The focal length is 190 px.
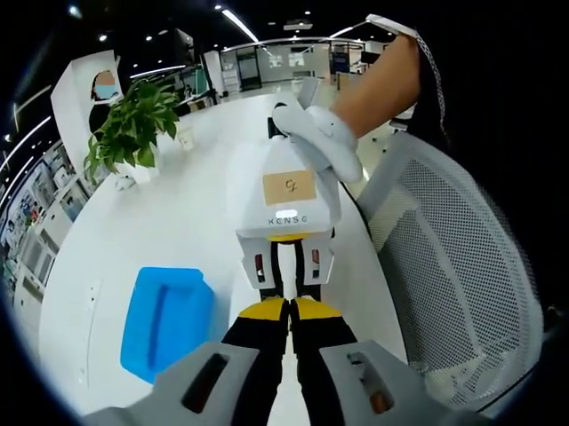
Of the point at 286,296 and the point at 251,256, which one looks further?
the point at 286,296

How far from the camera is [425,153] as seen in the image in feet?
0.680

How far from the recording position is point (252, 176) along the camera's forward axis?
10.6cm

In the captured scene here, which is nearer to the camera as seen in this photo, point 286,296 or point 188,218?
point 286,296

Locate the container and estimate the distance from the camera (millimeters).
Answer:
(164, 319), 206 millimeters

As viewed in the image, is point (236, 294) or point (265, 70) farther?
point (265, 70)

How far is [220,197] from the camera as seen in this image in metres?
0.400

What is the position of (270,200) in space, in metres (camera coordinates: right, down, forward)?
(-0.010, -0.008, 0.104)

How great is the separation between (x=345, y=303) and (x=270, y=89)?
237.24 inches

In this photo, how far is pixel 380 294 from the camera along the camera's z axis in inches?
8.47

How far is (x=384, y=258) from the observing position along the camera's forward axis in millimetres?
298

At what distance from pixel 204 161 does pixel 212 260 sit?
0.383 meters

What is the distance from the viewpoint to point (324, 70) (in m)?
4.299

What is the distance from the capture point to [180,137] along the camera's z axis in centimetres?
58.9

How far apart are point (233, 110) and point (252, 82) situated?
5.158 meters

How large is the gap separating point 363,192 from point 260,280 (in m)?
0.256

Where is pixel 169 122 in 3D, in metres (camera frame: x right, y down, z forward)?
(-0.361, -0.282, 0.438)

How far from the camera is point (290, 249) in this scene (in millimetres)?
287
